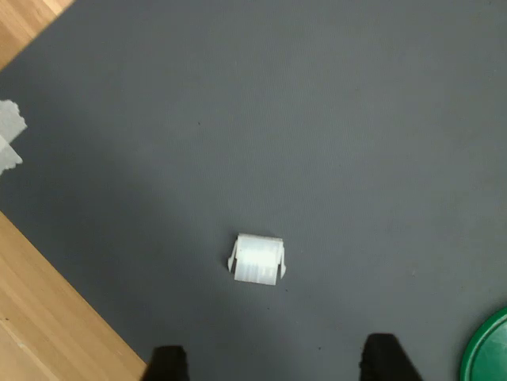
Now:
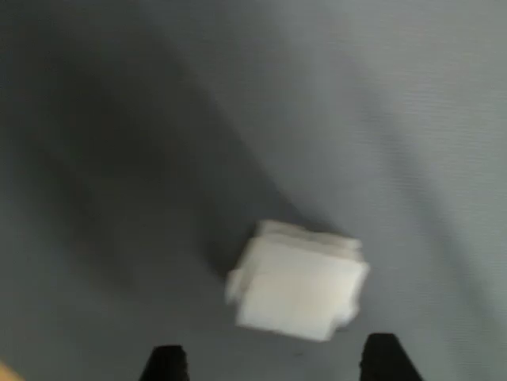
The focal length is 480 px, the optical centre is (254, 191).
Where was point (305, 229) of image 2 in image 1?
[260, 237]
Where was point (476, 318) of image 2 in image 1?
[350, 277]
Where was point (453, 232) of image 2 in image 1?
[325, 231]
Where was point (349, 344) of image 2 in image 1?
[293, 300]
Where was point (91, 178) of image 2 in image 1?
[168, 222]
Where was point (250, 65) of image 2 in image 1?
[227, 169]
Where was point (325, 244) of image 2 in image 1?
[268, 239]
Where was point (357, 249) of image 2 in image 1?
[284, 243]
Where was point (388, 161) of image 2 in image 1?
[288, 201]
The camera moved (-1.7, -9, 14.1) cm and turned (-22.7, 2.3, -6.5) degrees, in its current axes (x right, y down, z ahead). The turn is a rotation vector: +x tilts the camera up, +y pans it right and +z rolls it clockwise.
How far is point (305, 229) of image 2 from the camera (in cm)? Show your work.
Same point in image 1: (260, 237)
Lens distortion: small
With the camera's turn undone = (260, 237) rotated by (22.7, -2.3, 6.5) degrees = (246, 42)
Disparity in y = 42 - 229 = -187 px
Pixels from centre = 42 - 191 = -149 px
Depth = (focal length × move down - pixels from centre × move ahead) / disparity = (480 × (-9) - (-149) × 14.1) / (-187) = (-4320 - (-2100.9)) / (-187) = -2219.1 / (-187) = 11.9 cm
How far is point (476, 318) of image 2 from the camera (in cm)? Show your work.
Same point in image 1: (350, 277)
Lens distortion: small
With the camera's turn undone = (350, 277) rotated by (22.7, -2.3, 6.5) degrees = (331, 94)
Disparity in y = 94 - 318 = -224 px
Pixels from centre = 94 - 191 = -97 px
Depth = (focal length × move down - pixels from centre × move ahead) / disparity = (480 × (-9) - (-97) × 14.1) / (-224) = (-4320 - (-1367.7)) / (-224) = -2952.3 / (-224) = 13.2 cm
